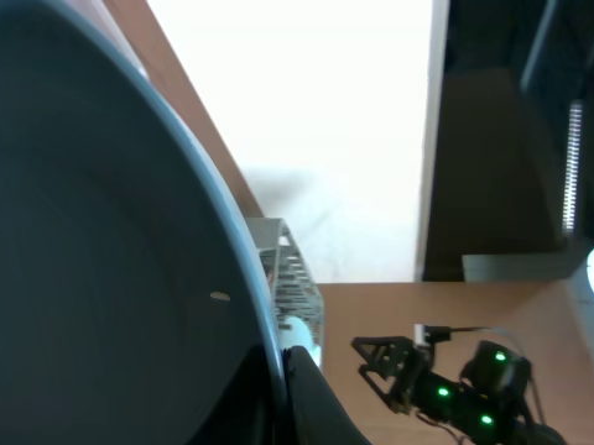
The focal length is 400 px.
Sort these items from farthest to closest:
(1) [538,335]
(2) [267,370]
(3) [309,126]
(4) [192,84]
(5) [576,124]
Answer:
(5) [576,124] > (1) [538,335] > (3) [309,126] > (4) [192,84] > (2) [267,370]

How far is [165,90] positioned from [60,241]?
1.521 feet

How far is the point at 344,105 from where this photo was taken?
647 millimetres

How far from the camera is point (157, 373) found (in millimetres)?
131

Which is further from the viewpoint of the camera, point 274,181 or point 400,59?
point 274,181

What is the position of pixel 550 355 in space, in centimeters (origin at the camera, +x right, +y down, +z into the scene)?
(70.0, 36.9, 115.0)

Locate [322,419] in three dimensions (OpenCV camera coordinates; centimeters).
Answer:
(0.4, 3.0, 6.2)

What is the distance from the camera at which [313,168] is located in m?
0.792

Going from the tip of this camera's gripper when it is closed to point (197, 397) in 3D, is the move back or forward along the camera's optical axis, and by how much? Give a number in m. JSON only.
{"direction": "forward", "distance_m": 0.033}

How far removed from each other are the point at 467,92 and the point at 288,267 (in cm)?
109.5

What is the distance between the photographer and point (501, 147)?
1483mm

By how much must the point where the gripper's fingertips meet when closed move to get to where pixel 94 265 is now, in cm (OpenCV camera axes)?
(-6.2, -1.9, 3.7)

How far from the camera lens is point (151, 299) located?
0.128 meters

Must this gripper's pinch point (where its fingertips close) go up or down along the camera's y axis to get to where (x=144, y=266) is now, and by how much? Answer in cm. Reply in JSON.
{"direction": "up", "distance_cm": 2.0}

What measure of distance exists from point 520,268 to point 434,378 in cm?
111.1

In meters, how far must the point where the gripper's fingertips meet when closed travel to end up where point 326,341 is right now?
1.163

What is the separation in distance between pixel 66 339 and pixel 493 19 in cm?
173.0

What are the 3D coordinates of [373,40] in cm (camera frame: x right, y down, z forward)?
(10.1, -24.5, 54.5)

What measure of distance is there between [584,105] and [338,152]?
143.5 centimetres

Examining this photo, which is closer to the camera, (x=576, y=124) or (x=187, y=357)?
(x=187, y=357)

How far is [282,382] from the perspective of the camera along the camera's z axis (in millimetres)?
73

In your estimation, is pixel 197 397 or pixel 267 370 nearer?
pixel 267 370

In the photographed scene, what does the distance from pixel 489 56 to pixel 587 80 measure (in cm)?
41.1

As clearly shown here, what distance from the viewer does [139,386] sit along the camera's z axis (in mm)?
134

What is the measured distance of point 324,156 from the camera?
2.494 feet

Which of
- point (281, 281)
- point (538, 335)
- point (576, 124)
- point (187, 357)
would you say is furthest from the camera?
point (576, 124)

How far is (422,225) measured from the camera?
977mm
